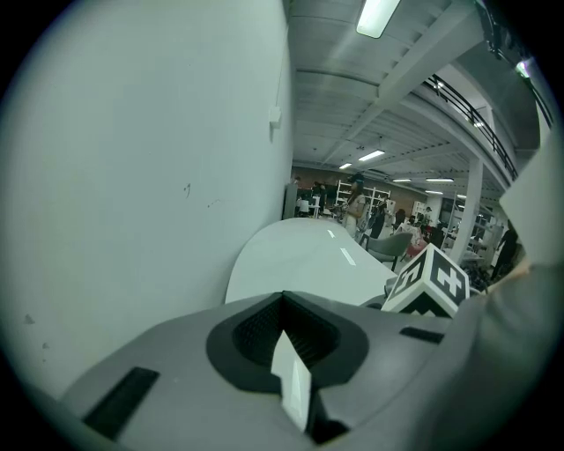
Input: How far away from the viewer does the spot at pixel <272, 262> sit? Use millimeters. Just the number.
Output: 411
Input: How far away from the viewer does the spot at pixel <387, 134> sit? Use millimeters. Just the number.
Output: 2162
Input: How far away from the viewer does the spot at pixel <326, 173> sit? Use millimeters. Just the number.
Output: 4367
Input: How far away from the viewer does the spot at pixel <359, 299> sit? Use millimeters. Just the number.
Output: 277
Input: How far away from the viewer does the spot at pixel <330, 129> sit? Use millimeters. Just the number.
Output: 2647
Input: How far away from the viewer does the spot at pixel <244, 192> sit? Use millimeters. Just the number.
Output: 427
